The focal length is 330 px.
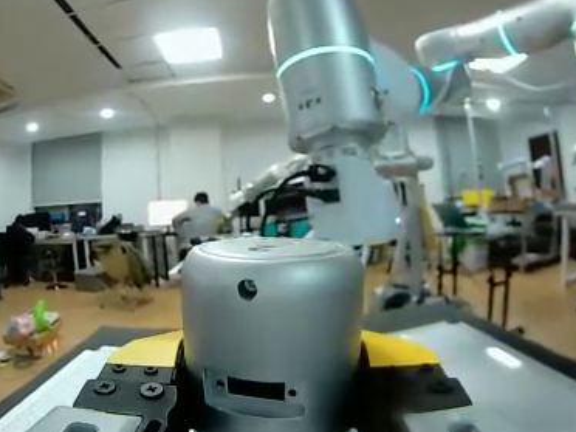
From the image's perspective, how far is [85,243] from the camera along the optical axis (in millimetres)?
4346

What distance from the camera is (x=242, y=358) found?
0.235 feet

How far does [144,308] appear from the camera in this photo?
3.21m

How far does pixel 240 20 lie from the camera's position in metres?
2.52

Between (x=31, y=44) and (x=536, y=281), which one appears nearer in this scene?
(x=31, y=44)

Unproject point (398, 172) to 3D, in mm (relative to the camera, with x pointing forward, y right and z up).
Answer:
(1863, 659, 251)

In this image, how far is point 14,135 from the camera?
3.96m

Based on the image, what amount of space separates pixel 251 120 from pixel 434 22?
9.745ft

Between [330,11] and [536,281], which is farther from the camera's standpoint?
[536,281]

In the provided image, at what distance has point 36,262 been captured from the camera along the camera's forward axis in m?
4.01

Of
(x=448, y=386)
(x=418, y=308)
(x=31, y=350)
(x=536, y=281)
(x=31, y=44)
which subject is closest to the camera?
(x=448, y=386)

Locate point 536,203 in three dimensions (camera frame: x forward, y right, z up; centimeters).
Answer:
(322.3, 308.6, 9.6)

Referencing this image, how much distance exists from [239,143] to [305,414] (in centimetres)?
480.1

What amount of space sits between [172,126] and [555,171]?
6.03 m

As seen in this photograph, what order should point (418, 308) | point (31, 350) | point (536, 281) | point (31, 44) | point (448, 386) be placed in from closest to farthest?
1. point (448, 386)
2. point (418, 308)
3. point (31, 350)
4. point (31, 44)
5. point (536, 281)

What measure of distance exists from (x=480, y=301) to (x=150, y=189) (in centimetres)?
440.9

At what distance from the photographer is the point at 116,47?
256.6cm

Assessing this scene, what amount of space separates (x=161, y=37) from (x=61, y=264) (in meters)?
3.73

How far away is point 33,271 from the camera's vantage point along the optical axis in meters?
3.99

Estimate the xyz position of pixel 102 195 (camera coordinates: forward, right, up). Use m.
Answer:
(4.464, -2.831, 0.273)

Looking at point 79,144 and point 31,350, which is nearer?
point 31,350

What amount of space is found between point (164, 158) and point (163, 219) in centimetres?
91.5

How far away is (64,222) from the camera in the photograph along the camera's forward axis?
172.55 inches
